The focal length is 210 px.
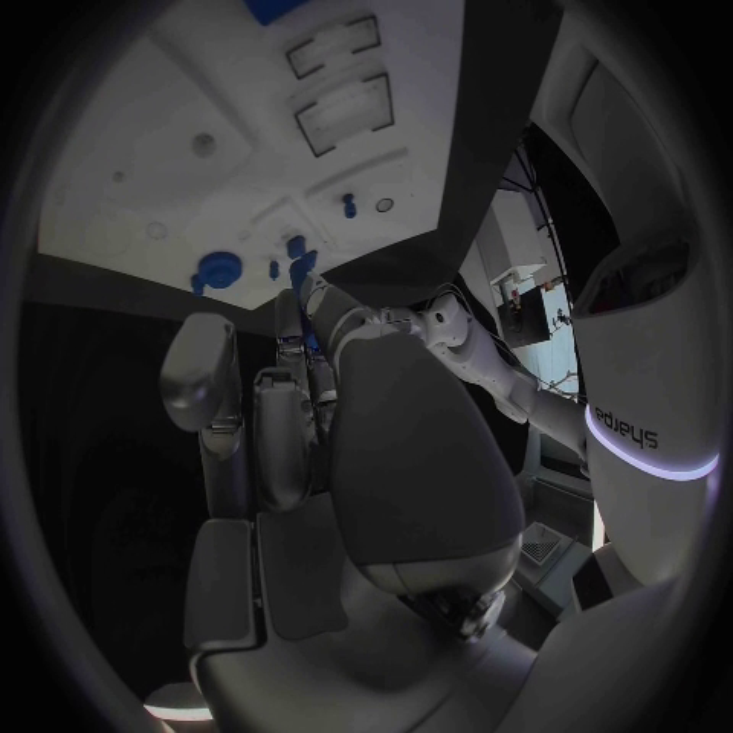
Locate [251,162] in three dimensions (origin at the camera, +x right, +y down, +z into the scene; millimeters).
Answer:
(-93, -136, 125)

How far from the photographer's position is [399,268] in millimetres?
426

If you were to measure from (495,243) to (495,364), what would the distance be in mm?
1377

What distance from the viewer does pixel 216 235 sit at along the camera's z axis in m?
0.178

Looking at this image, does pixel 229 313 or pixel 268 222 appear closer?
pixel 268 222

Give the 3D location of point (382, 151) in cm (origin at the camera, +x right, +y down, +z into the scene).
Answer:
(2.0, -16.6, 15.7)

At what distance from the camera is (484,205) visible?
0.860ft

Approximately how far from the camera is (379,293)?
53.9 cm

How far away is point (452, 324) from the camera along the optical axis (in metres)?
0.376

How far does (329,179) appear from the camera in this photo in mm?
175

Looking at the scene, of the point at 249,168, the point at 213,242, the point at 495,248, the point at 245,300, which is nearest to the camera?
the point at 249,168

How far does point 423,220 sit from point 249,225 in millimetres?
246

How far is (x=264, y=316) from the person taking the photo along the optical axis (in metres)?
0.441

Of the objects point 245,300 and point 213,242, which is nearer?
point 213,242

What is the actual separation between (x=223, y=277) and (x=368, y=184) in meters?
0.209

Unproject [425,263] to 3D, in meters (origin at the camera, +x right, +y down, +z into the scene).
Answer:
(0.145, -0.187, 0.433)

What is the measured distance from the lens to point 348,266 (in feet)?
1.178

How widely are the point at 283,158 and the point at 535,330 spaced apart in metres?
1.874

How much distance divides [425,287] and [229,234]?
535mm

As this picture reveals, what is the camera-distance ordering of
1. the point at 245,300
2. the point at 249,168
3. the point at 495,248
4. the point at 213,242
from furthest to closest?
the point at 495,248 > the point at 245,300 > the point at 213,242 > the point at 249,168

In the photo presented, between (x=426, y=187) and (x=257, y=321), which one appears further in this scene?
(x=257, y=321)

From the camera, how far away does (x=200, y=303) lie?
28.6 cm

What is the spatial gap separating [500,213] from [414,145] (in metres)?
1.685
